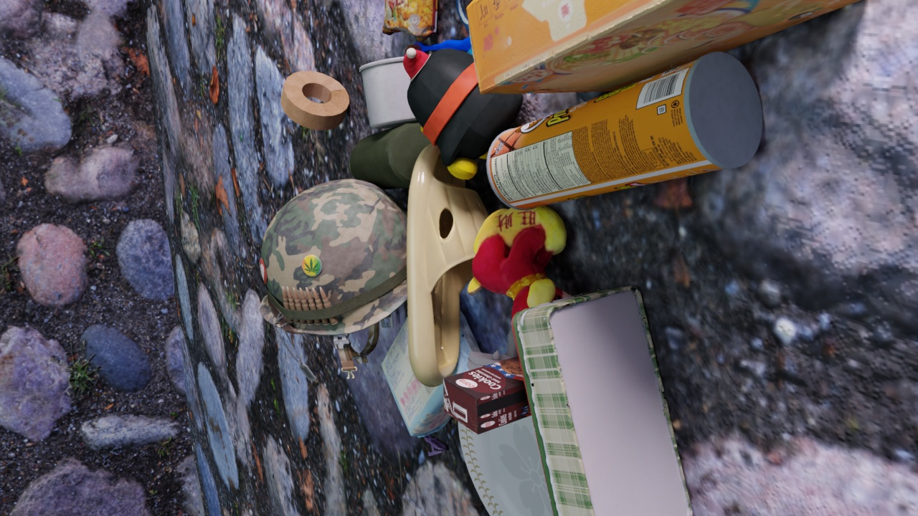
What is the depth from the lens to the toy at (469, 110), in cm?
63.0
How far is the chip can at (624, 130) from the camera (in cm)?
50.7
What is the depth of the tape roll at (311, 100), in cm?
94.8
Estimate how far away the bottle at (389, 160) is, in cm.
81.4
